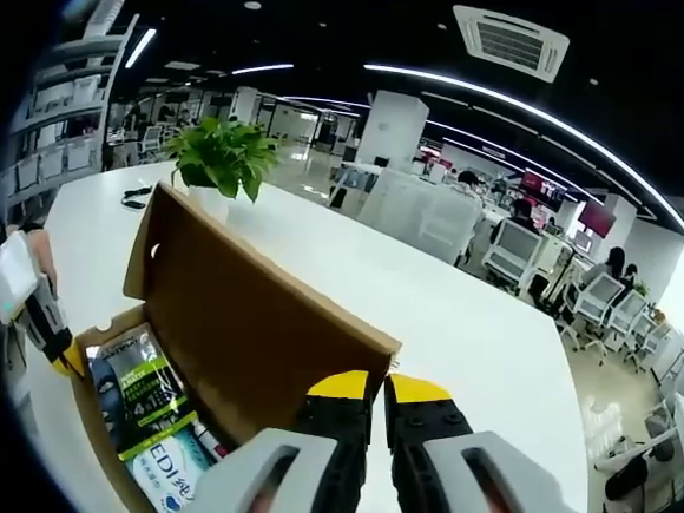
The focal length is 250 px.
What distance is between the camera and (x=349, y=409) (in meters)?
0.074

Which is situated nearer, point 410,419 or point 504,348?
point 410,419

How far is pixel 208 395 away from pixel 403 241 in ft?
2.986

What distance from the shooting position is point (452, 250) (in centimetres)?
89.7

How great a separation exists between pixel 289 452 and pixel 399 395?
50 millimetres

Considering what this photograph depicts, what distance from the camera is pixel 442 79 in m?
2.654

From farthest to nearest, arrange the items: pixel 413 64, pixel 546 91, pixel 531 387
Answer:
pixel 413 64 > pixel 546 91 > pixel 531 387

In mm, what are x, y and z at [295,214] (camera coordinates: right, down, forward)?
(-182, -164, 944)

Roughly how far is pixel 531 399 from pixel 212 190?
0.937 metres

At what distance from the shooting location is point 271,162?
65.5 centimetres

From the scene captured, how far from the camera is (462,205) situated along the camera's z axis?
0.883 m

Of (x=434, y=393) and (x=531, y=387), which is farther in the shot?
(x=531, y=387)

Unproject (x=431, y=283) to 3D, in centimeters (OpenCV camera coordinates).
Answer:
(26.4, 8.1, 70.2)

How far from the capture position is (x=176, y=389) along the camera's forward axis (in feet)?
0.644

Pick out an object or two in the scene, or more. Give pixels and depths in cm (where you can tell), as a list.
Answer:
- pouches [138,386]
- potted plant [221,156]: 56.2 cm
- raised lid [255,314]

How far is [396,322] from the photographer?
0.507 m

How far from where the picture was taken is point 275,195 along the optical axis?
3.590 ft

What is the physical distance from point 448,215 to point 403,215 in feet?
0.607
